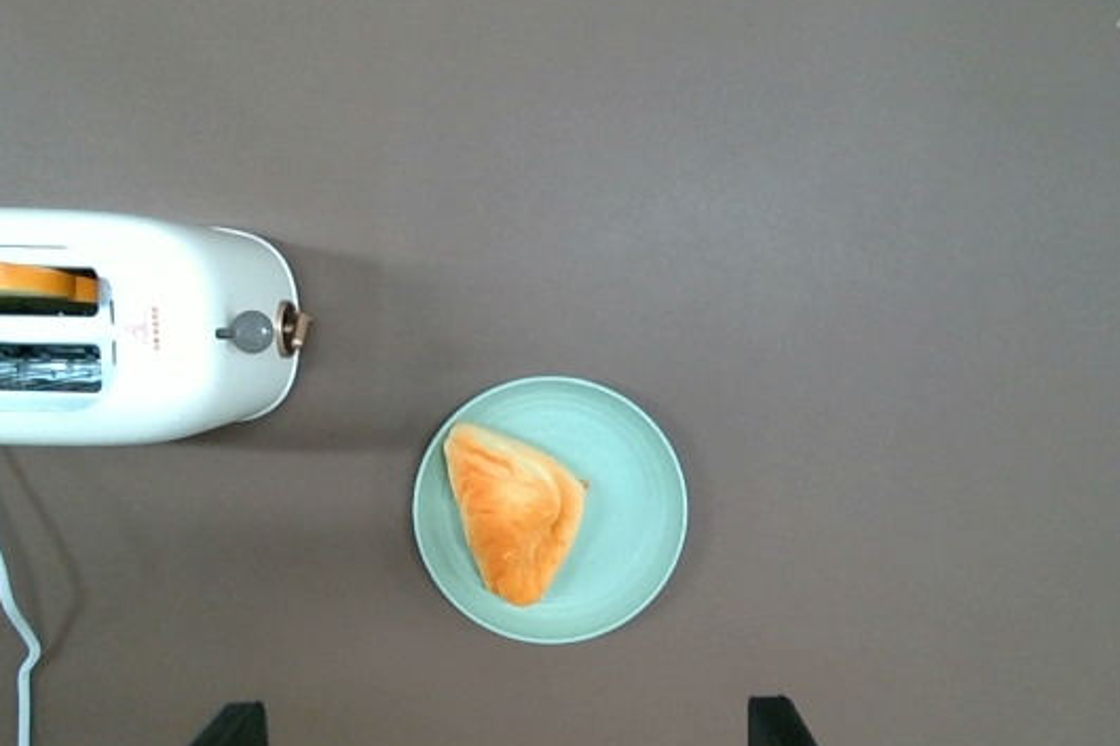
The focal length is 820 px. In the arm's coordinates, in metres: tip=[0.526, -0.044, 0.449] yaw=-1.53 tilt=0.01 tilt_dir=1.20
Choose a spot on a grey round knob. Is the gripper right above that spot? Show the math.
Grey round knob: at (250, 328)
Going straight down, the gripper lands at: (560, 410)
Error right in the picture ≈ -0.169 m
Error up in the picture ≈ 0.067 m
Picture right, in the arm's axes = (cos(yaw), sin(yaw)) = (cos(-1.53), sin(-1.53)) = (0.041, -0.999)
Picture up, in the arm's axes = (-sin(yaw), cos(yaw)) = (0.999, 0.041)
Move = error right × picture right + error up × picture up = -0.169 × (0.041, -0.999) + 0.067 × (0.999, 0.041) = (0.060, 0.172) m
New position = tip + move = (0.526, -0.044) + (0.060, 0.172) = (0.586, 0.128) m
Length of the move = √(0.060² + 0.172²) = 0.182 m
Lined up (within 0.02 m)? 0.182 ≥ 0.02, so no
